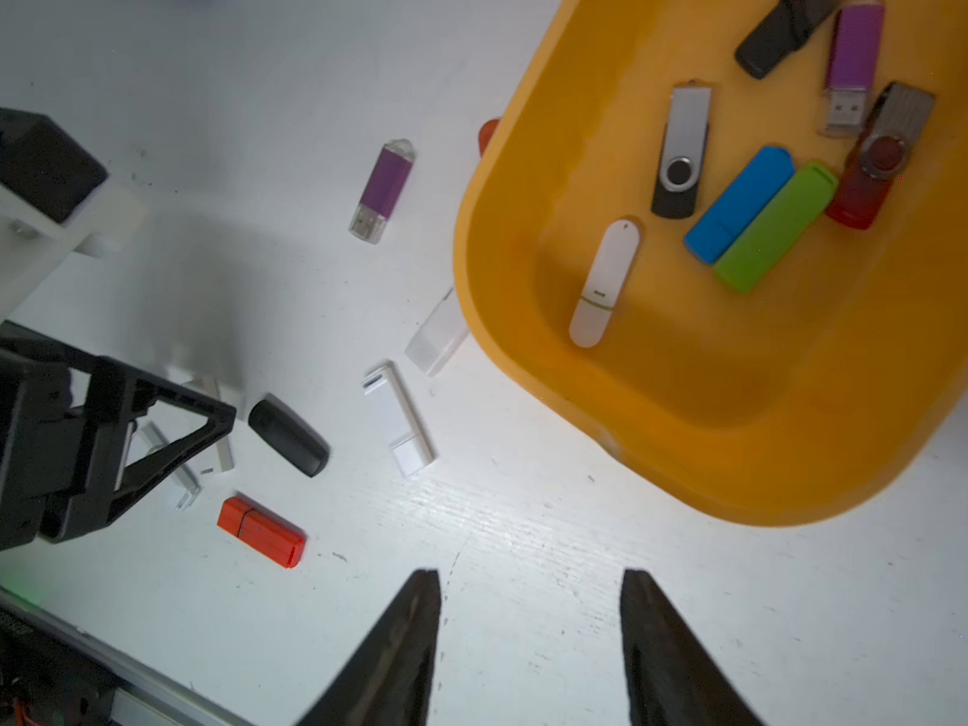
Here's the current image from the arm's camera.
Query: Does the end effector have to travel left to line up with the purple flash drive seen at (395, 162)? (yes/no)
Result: yes
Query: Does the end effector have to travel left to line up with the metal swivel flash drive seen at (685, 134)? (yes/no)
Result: no
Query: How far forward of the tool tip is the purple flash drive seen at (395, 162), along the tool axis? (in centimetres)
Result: Still 17.3 centimetres.
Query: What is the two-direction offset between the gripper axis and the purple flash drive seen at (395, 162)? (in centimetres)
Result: Aligning the claw with the purple flash drive seen at (395, 162) in the gripper's own frame takes 6.7 centimetres to the left and 8.0 centimetres up.
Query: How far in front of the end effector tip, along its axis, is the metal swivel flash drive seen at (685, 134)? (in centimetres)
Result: Something like 14.3 centimetres.
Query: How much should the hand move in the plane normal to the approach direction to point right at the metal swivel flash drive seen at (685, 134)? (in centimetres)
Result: The gripper should go 7.3 centimetres to the right and 9.1 centimetres up.
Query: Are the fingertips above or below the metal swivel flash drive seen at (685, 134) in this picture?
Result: In the picture, the fingertips are below the metal swivel flash drive seen at (685, 134).
